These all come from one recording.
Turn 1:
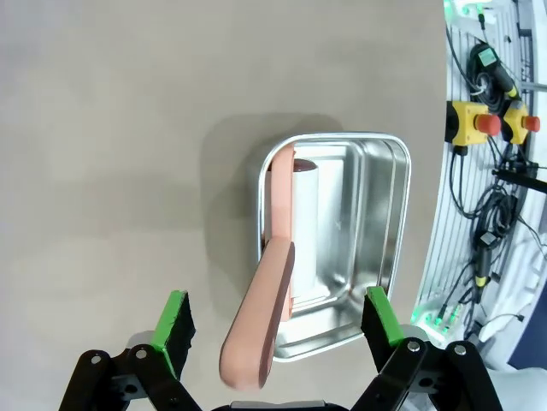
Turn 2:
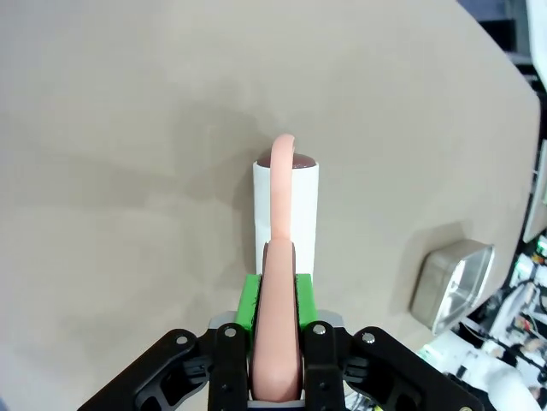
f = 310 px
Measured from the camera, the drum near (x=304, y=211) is 8in away.
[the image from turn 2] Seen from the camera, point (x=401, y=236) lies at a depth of 14in.
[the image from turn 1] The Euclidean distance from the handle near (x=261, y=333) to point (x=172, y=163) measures 6in.
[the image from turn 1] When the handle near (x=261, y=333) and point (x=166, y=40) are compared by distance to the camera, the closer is the handle near (x=261, y=333).
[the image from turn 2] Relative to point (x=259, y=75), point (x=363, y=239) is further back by 4in.
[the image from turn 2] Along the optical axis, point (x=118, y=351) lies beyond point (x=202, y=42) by 1in.
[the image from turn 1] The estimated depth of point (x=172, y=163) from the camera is 9in.
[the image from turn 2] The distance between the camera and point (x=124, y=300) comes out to 8in.
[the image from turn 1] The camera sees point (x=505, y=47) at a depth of 20in.
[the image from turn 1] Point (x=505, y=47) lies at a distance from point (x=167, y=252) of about 32in.
